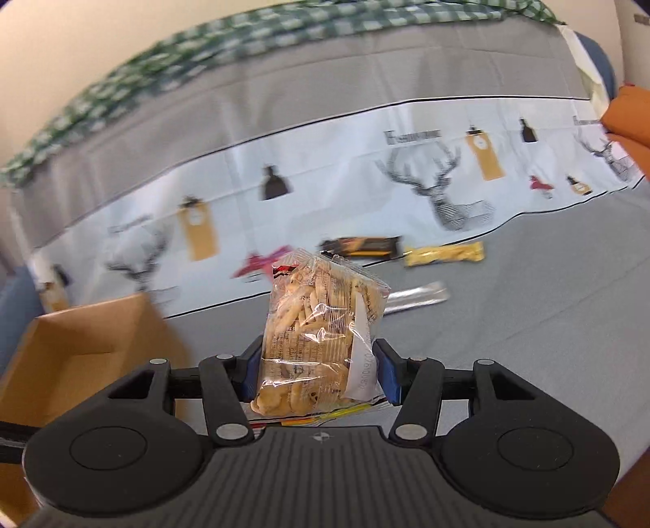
<question>how far away is the surface at (64, 291) from the surface at (267, 273)
[mm] Roughly is fine. Just the number.</question>
<answer>516</answer>
<question>What depth would a depth sensor at the camera report for the surface at (135, 137)? [mm] Roughly is fine. Just the number.</question>
<answer>482</answer>
<question>depth from camera for the surface at (267, 273)
[mm] Roughly is fine. Just the number.</question>
<answer>504</answer>
<question>Along the viewing direction, how far away is the surface at (285, 164)? [mm] Roughly is fine. Just the number.</question>
<answer>540</answer>
<question>Estimate how far from the lens the surface at (245, 165) is. [mm] Roughly is fine. Just the number.</question>
<answer>534</answer>
<question>From the camera, how far is the surface at (523, 135)? [mm] Roughly is fine. Just the number.</question>
<answer>540</answer>
<question>How distant is the surface at (523, 135) from the surface at (74, 241)? [mm] Roughly is fine. Just the number.</question>
<answer>1062</answer>
<question>Work out how far the surface at (64, 291) is from the camera's viewpoint. [mm] Roughly is fine. Just the number.</question>
<answer>522</answer>
